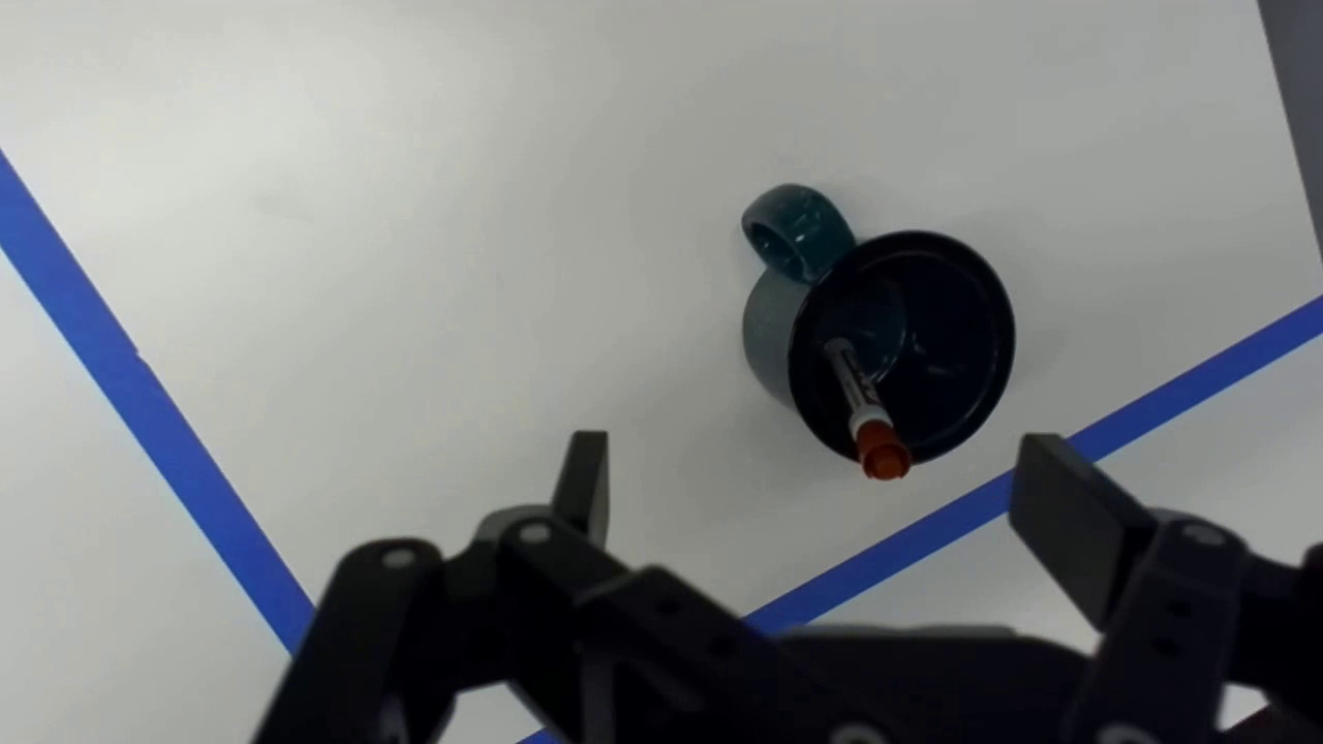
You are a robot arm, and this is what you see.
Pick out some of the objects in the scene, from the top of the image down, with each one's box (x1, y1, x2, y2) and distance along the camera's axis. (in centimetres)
blue tape: [0, 152, 314, 652]; 33.4 cm
dark teal mug: [741, 184, 1014, 463]; 37.6 cm
orange-capped white marker: [824, 338, 913, 481]; 29.7 cm

